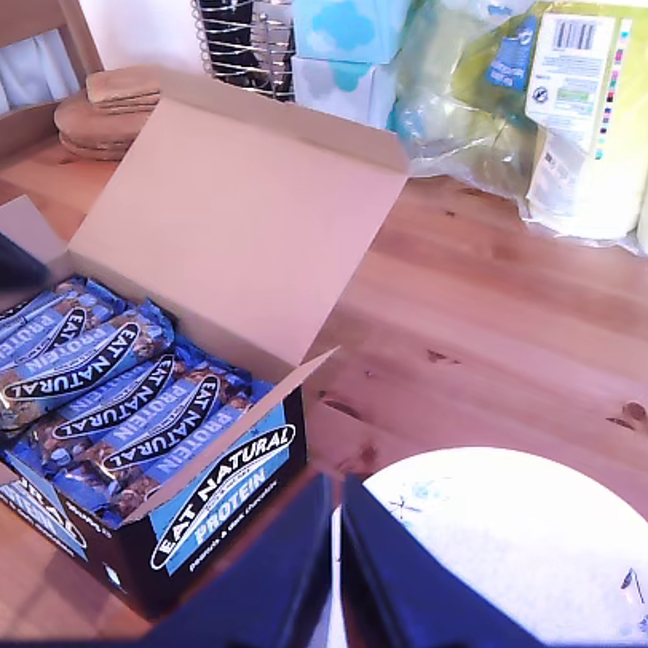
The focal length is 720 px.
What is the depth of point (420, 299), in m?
0.623
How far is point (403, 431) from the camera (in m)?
0.505
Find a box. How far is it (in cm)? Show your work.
Location: (350, 2)
Edges: (294, 11), (407, 11)
Size in pixels = 407 - 294 = 113 px
Physical size ≈ 11.4 cm
Distance = focal length * physical size / size in pixels = 720 * 11.4 / 113 = 72.6 cm
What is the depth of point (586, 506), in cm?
41.8
